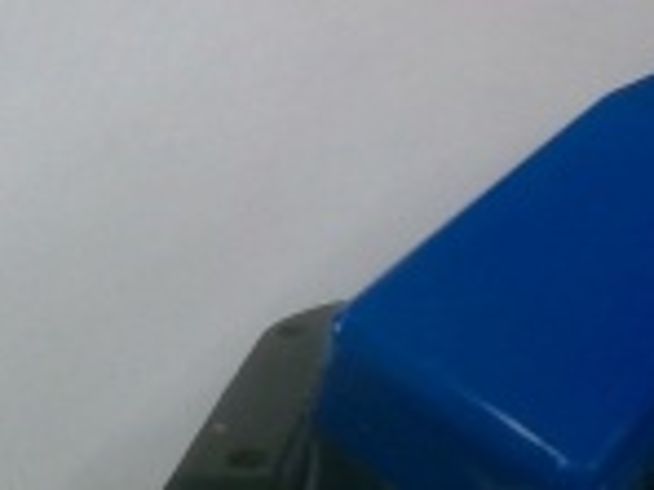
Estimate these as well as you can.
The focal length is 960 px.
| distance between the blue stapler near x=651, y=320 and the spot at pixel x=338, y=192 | 0.105 m |
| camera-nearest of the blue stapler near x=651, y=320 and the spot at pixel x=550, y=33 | the blue stapler near x=651, y=320 |
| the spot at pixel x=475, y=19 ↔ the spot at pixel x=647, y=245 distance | 0.140 m |
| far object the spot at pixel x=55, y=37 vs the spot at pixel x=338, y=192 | the spot at pixel x=55, y=37 |
